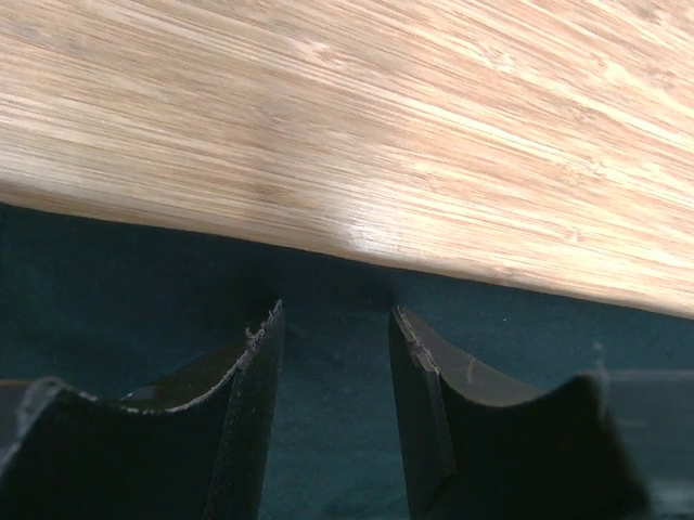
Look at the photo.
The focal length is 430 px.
What is the depth value of point (521, 39) in mm?
It's about 145 millimeters away.

What's the camera's distance to point (8, 334) in mm?
Around 131 millimeters.

how far apart point (491, 23) and point (534, 377)
Answer in mm.
Estimated: 155 millimeters.

Can you tell how far point (563, 178) is from the camera in mm?
Approximately 169 millimeters.

If I'm looking through this camera, how far away is point (534, 377) in mm?
Depth: 203 millimeters.

